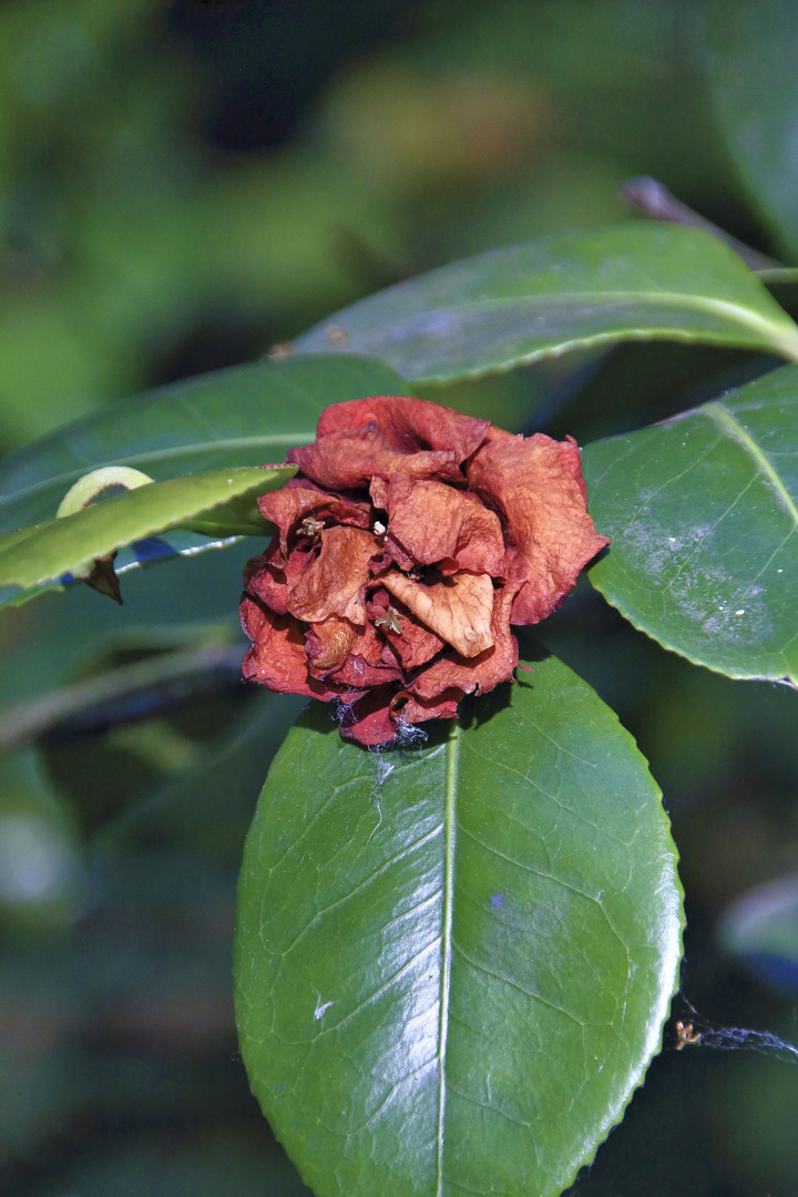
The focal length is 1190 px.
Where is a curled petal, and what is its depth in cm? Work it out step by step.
Location: (538, 517)
Endpoints: (523, 437), (554, 607)
Span in pixels = √((554 − 523)² + (607 − 437)²) = 173 px
True span ≈ 1.8 cm
Depth = focal length × true span / span in pixels = 1190 × 1.8 / 173 = 12.4 cm
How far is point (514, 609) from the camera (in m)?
0.125
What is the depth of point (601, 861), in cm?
13.2
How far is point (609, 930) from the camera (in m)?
0.130
